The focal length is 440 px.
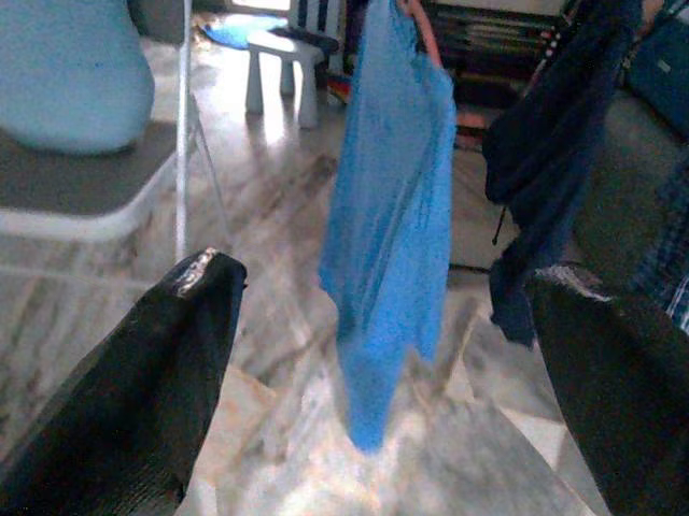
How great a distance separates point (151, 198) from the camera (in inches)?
29.24

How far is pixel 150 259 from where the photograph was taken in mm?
1146

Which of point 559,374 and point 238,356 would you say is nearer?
point 559,374

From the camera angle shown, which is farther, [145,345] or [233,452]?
[233,452]

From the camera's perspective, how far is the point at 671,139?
0.952 m

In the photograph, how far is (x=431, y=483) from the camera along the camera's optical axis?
79.7 cm

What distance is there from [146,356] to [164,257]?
3.893 ft

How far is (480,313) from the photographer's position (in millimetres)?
1107

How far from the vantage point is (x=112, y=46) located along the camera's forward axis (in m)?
0.710

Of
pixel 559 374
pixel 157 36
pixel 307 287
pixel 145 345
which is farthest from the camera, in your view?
pixel 307 287

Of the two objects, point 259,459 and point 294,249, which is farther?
point 294,249

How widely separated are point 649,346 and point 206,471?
86.9 centimetres

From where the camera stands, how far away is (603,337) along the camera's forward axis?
7.4 centimetres

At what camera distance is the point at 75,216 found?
2.133 feet

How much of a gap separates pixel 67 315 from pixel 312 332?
56.4 centimetres

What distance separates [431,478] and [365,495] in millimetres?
126

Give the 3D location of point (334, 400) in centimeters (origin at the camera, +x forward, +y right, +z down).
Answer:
(90.6, -2.5, 30.7)

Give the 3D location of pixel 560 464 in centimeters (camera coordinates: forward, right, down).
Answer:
(84.5, 41.4, 41.2)

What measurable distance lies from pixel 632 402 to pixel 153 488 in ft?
0.244

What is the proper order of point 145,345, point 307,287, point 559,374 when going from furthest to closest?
point 307,287, point 559,374, point 145,345

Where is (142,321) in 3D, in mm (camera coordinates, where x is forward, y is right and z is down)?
(67, -31, 11)

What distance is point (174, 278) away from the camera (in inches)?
3.13

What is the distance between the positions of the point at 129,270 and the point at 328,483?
2.359 ft
